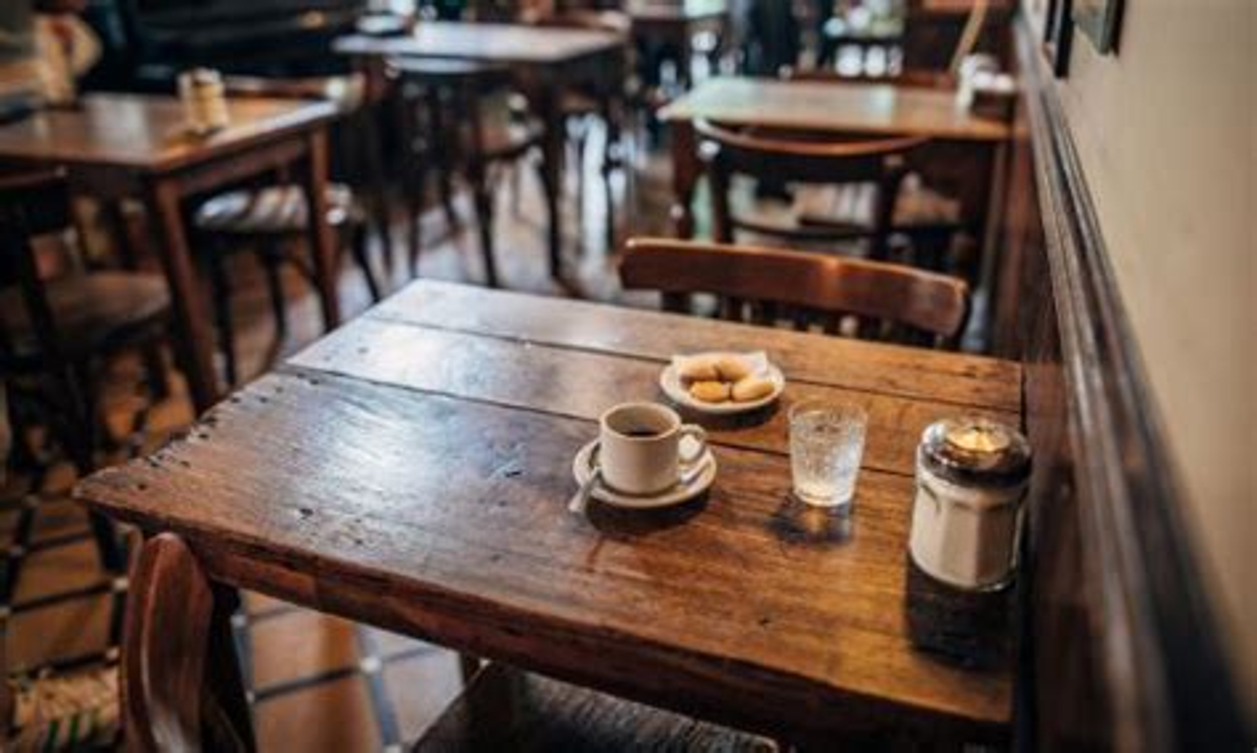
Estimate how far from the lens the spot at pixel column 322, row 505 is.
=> 125.0cm
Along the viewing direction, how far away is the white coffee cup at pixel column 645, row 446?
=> 121.6cm
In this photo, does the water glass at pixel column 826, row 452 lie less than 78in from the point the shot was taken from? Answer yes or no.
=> yes
